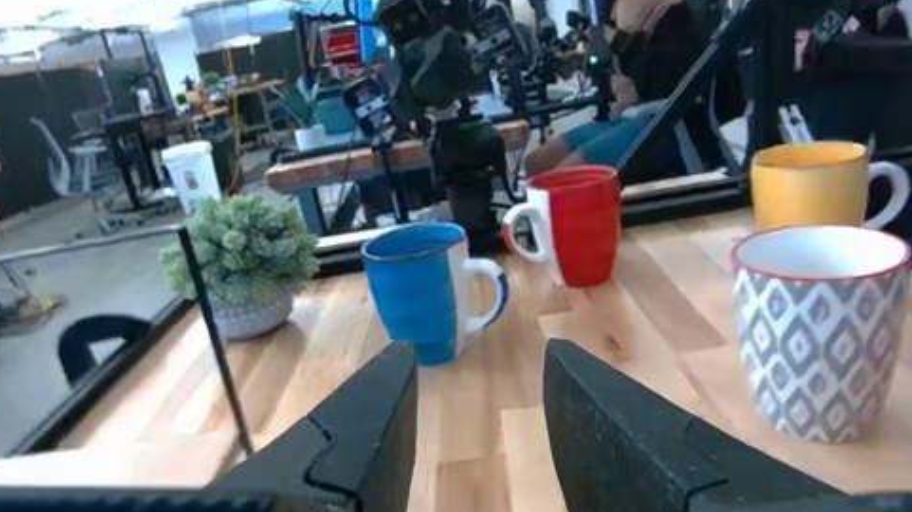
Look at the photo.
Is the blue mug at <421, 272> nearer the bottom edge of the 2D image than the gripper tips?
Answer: no
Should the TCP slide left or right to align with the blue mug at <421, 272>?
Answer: left
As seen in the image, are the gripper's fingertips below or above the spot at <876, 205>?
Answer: below
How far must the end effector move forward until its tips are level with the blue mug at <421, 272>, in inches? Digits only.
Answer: 14
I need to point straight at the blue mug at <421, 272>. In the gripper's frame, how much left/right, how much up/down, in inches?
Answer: left by 1, down by 4
